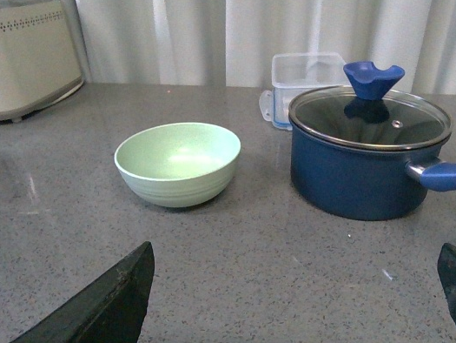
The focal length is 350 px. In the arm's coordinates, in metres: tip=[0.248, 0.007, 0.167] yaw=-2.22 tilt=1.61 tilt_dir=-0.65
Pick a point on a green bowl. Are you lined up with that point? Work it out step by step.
Green bowl: pixel (179, 163)
Where the gripper would land, going straight down: below the picture
Error right in the picture ≈ -0.112 m
Error up in the picture ≈ 0.304 m
Picture right, in the arm's axes = (cos(yaw), sin(yaw)) = (cos(-2.22), sin(-2.22)) = (-0.605, -0.797)
Picture up, in the arm's axes = (-sin(yaw), cos(yaw)) = (0.797, -0.605)
Move = error right * picture right + error up * picture up = -0.112 * (-0.605, -0.797) + 0.304 * (0.797, -0.605) = (0.310, -0.095) m
Goal = tip + move = (0.248, 0.007) + (0.310, -0.095) = (0.558, -0.088) m
Distance to move = sqrt(0.310^2 + (-0.095)^2) = 0.324 m
Lined up (within 0.02 m)? 0.324 >= 0.02, so no
